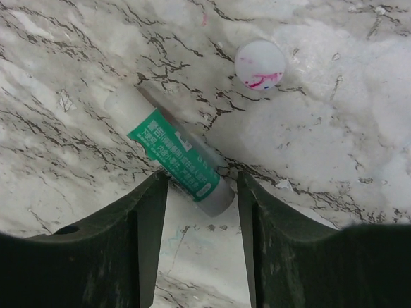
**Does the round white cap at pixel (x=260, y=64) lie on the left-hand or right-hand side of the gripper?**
right

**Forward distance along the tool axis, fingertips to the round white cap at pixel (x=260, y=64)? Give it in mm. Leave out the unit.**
12

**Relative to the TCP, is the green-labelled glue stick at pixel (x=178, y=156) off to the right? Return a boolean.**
false

